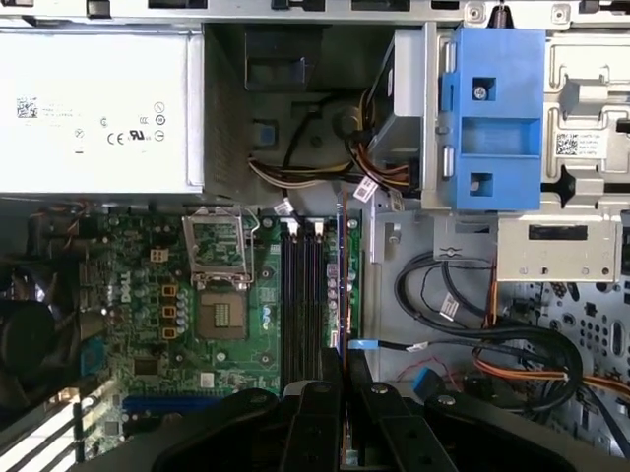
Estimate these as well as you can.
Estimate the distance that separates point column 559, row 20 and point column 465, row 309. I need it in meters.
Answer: 0.233
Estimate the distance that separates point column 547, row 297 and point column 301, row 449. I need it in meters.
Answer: 0.303
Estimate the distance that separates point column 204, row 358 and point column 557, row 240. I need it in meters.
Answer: 0.283
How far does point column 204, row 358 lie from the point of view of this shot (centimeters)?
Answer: 33.9
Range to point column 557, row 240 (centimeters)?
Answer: 18.8
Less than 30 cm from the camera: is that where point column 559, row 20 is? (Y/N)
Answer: Y
